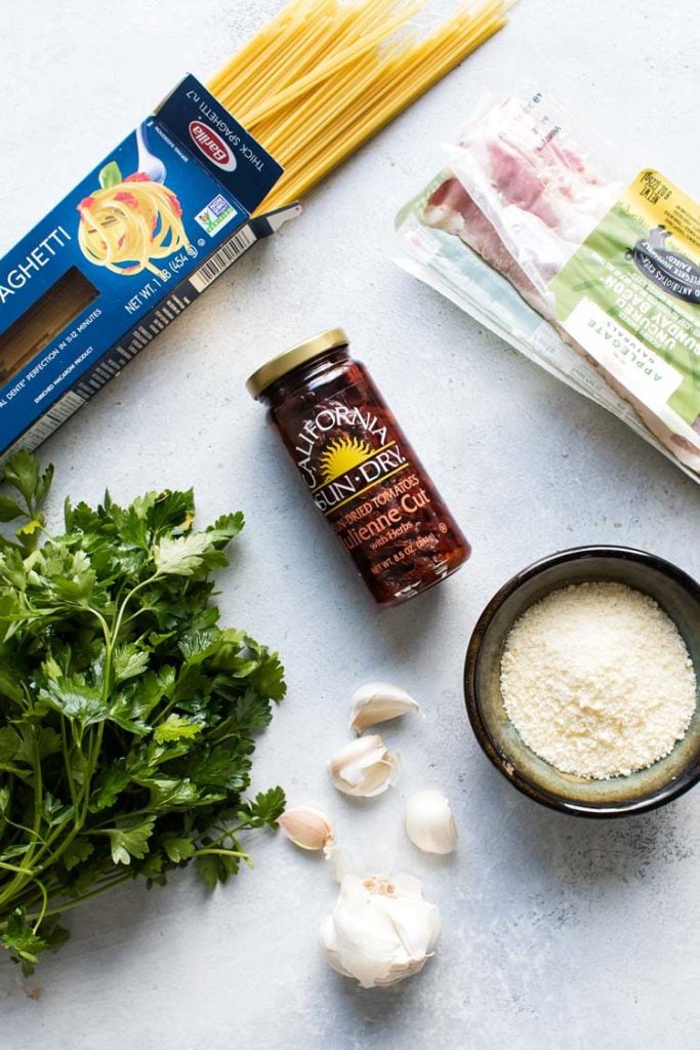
**depth of the sun-dried tomato jar at 360,468
Use a full sentence.**
From the look of it, the sun-dried tomato jar at 360,468 is 68.1 cm from the camera.

**What's the depth to the gold jar lid at 294,359? Use a full sentence.**
The distance between the camera and the gold jar lid at 294,359 comes out to 67.5 cm.

**Let me know whether the surface at 68,450 is farther from the camera than 90 cm. Write 1 for yes and 0 for no.**
0

**How much distance separates the camera from the garlic bulb at 380,929? Use a full sentence.**
The garlic bulb at 380,929 is at a depth of 69.3 cm.

**does the surface at 419,619 exceed 96 cm in distance from the camera
Write 1 for yes and 0 for no.**
0

**Distance of the surface at 292,525 from the lens? Use a full sentence.**
The distance from the camera to the surface at 292,525 is 73.8 cm.

**Along the viewing direction, how far away is the surface at 133,254? Use a full sentence.**
From where the picture was taken, the surface at 133,254 is about 68.5 cm away.

